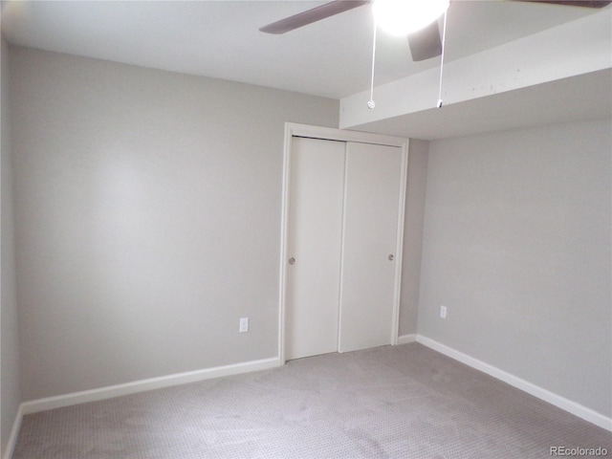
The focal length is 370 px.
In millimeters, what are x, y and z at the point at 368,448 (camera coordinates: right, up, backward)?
(373, -1300, -2174)

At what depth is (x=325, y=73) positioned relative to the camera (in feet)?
8.21

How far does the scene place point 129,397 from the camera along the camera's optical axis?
2.62 meters

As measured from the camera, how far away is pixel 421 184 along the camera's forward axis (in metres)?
3.79

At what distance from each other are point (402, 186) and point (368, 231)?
58 centimetres

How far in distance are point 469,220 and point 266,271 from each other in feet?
6.27

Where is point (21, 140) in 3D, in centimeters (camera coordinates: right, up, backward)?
(-174, 55, -223)

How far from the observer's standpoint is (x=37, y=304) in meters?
2.35

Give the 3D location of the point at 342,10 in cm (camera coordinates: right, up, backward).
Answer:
(12, 73, -122)

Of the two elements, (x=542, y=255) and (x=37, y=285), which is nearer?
(x=37, y=285)

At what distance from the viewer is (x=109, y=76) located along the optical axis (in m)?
2.42

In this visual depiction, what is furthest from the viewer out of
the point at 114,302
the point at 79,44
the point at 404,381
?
the point at 404,381

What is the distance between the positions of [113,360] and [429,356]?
2.74 meters

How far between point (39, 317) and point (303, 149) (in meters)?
2.27

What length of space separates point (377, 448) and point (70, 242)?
7.63 feet

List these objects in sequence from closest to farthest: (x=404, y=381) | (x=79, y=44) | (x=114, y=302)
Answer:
(x=79, y=44)
(x=114, y=302)
(x=404, y=381)

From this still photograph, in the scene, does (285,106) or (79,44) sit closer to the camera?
(79,44)

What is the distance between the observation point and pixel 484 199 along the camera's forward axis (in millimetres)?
3221

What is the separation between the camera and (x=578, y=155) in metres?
2.57

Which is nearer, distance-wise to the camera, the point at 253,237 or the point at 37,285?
the point at 37,285

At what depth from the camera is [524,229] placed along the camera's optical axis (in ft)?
9.56

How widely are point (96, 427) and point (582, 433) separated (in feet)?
10.2

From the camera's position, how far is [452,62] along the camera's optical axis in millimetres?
2191
